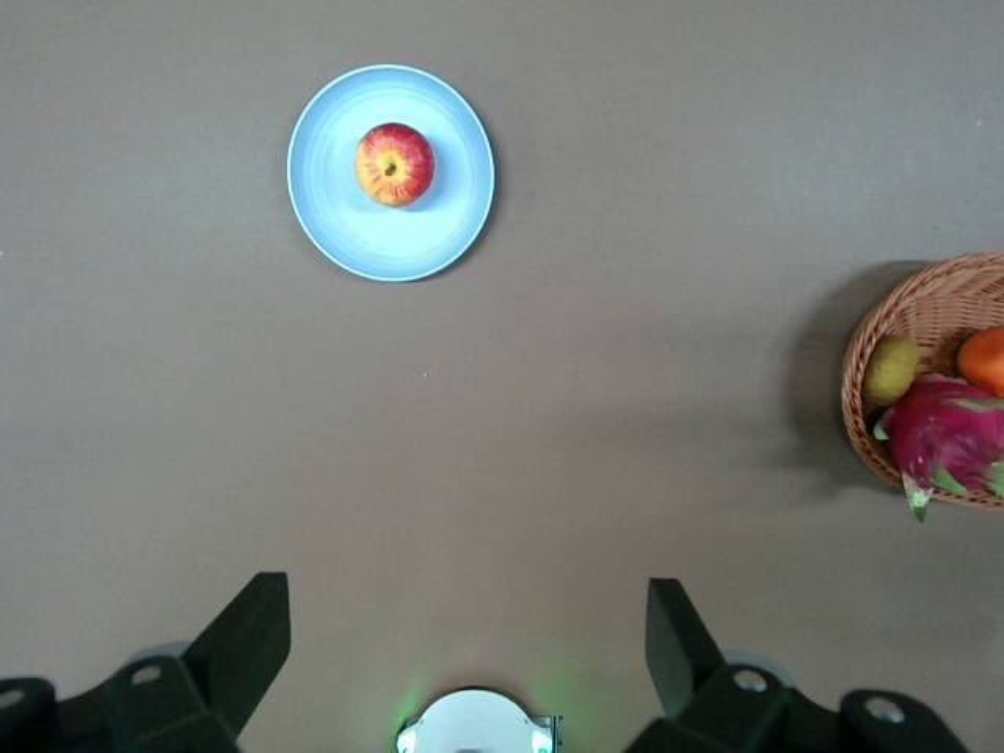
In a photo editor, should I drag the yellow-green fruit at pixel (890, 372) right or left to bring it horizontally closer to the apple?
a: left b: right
a
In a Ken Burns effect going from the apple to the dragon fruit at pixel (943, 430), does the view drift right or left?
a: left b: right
b
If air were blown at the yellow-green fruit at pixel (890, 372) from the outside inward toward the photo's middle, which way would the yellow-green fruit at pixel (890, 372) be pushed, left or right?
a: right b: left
b
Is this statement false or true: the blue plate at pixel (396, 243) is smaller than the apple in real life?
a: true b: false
b
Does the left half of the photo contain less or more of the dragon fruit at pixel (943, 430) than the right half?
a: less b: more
a
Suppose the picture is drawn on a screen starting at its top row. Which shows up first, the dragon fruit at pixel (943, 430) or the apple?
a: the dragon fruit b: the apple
b
